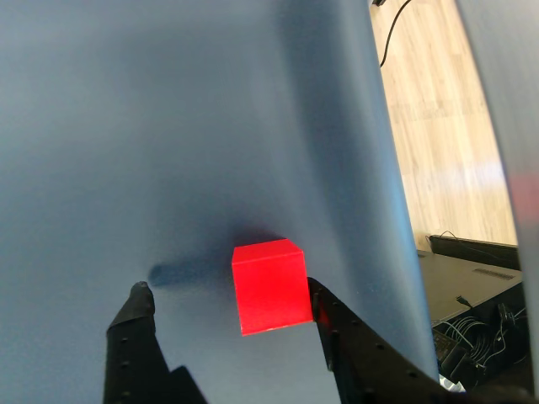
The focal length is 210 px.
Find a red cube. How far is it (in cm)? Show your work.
Location: (270, 273)
Opposite edges: (236, 291), (307, 281)
Apparent size = √((307 - 236)² + (291 - 281)²) = 72 px
Physical size ≈ 3.6 cm
Depth = focal length × physical size / apparent size = 210 × 3.6 / 72 = 10.5 cm
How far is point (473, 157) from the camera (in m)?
1.106
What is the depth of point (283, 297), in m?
0.105
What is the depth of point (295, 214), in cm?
14.6
